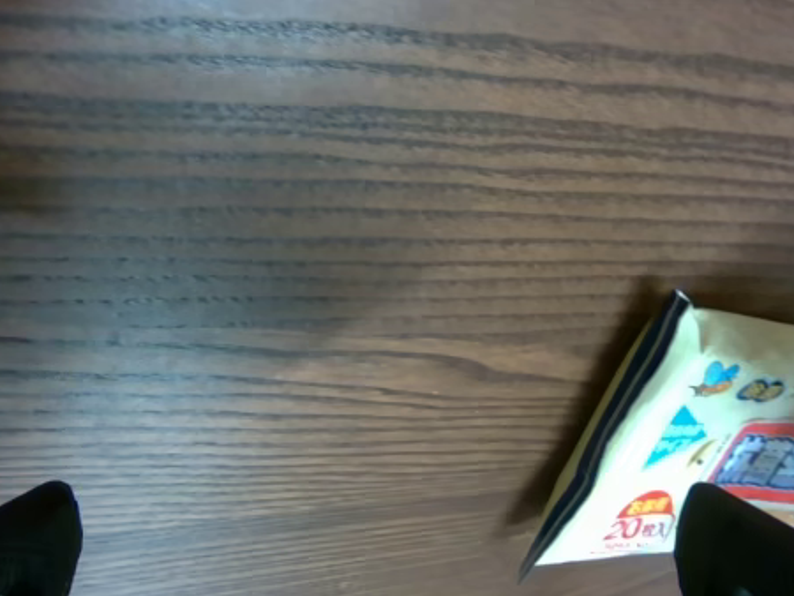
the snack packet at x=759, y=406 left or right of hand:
right
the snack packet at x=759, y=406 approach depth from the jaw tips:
0.132 m
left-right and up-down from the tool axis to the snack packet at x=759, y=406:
right by 0.170 m / down by 0.072 m
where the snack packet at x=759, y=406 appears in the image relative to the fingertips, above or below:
above
